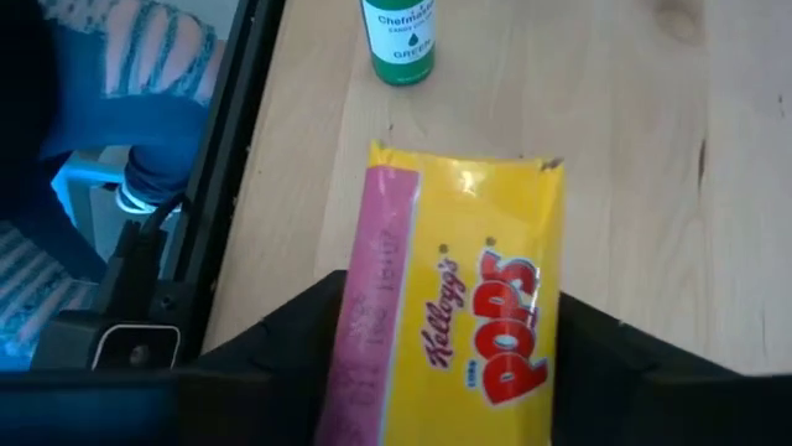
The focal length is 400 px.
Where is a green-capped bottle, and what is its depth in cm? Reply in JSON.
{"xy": [397, 19], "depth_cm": 17.0}
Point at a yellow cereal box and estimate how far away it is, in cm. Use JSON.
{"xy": [441, 378], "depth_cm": 6.5}
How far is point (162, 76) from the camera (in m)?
0.526
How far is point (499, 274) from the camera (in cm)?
6.9
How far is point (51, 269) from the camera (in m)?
0.467
